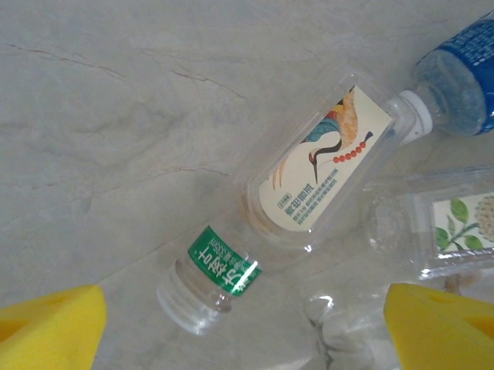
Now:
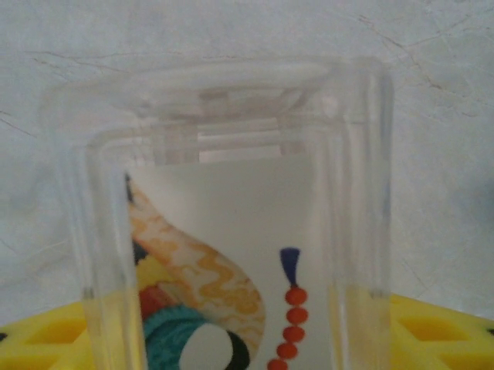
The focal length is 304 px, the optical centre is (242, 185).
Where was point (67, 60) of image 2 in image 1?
[157, 52]
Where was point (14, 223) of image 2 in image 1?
[118, 130]
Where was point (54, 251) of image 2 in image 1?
[138, 147]
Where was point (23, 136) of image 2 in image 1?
[130, 86]
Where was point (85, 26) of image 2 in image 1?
[167, 37]
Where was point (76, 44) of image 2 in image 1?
[162, 45]
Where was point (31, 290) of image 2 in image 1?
[122, 169]
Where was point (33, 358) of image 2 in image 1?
on the gripper
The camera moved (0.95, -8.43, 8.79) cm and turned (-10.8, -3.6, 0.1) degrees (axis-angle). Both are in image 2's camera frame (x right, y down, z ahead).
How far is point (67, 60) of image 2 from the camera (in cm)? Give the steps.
Same point in image 1: (157, 52)
Lens distortion: small
Without the rotation = (157, 52) rotated by (10.8, 3.6, -0.1) degrees = (169, -20)
Shift in x = 169 - 67 = 102 px
Pixels from centre = 169 - 242 = -73 px
Depth = (focal length × move right - pixels from centre × move ahead) / shift = (304 × 0.95 - (-73) × 8.79) / 102 = (288.8 - (-641.67)) / 102 = 930.47 / 102 = 9.1 cm
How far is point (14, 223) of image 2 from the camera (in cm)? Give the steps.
Same point in image 1: (118, 130)
Lens distortion: small
Without the rotation = (118, 130) rotated by (10.8, 3.6, -0.1) degrees = (134, 70)
Shift in y = 70 - 223 = -153 px
Pixels from centre = 70 - 185 = -115 px
Depth = (focal length × move down - pixels from centre × move ahead) / shift = (304 × (-8.43) - (-115) × 8.79) / (-153) = (-2562.72 - (-1010.85)) / (-153) = -1551.87 / (-153) = 10.1 cm
